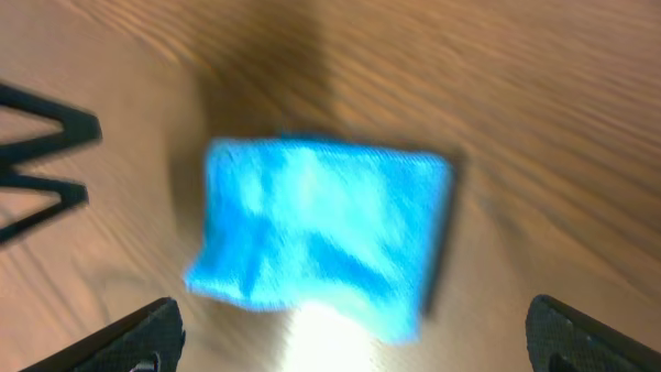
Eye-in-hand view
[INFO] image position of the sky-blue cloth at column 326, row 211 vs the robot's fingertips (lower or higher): Higher.
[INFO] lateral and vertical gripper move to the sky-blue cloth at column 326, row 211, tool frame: Left 1.5 centimeters; down 3.4 centimeters.
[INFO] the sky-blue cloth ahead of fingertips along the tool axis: 13.1 centimeters.
